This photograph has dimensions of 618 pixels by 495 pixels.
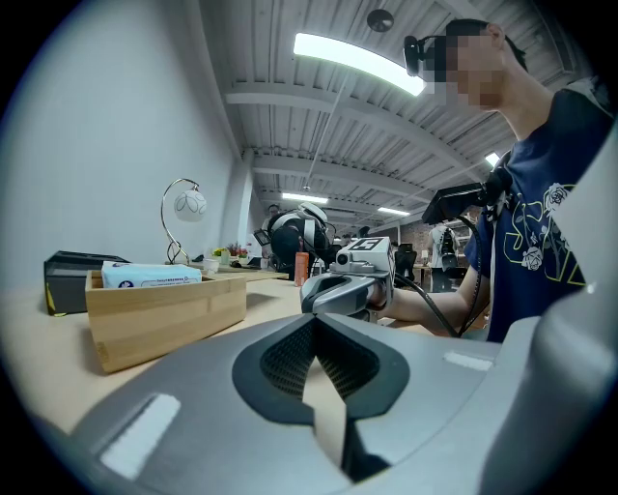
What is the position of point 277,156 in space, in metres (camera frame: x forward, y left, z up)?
(2.751, 0.703, 1.880)

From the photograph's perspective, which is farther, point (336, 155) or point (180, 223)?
point (336, 155)

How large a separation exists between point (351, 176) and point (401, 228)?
2.828m

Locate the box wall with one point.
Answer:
(163, 314)

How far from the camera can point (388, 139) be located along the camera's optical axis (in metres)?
2.105

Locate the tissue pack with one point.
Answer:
(149, 275)

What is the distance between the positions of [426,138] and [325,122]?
1638 mm

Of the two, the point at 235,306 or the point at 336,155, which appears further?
the point at 336,155

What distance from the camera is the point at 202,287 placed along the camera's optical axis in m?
0.163

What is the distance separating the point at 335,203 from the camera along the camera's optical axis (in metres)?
4.378

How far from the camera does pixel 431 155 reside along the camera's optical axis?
7.117 ft

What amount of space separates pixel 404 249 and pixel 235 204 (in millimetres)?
3235

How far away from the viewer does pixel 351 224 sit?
4.730m

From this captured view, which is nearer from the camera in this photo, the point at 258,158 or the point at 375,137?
the point at 375,137

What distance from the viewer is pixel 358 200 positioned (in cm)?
439.4

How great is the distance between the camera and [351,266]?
0.764 ft

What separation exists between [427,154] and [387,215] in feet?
8.324

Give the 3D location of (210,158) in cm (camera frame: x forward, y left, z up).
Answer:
(155.7, 134.0, 117.2)

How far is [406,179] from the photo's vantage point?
3214 mm
